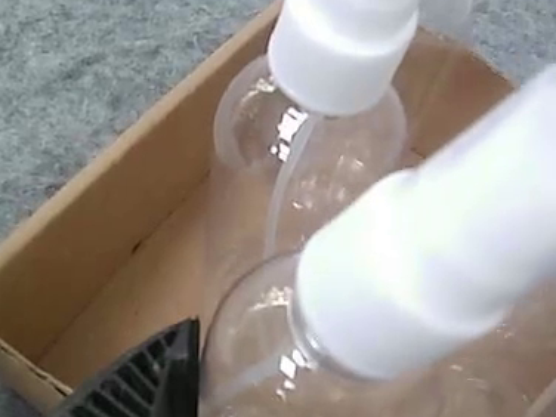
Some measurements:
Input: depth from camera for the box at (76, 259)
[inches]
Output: 7.4
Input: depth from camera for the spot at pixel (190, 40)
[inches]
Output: 11.4
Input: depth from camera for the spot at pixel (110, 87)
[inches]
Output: 10.5
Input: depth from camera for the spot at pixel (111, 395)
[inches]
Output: 4.2
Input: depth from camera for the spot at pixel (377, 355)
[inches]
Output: 3.5
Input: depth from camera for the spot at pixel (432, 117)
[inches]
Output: 10.0
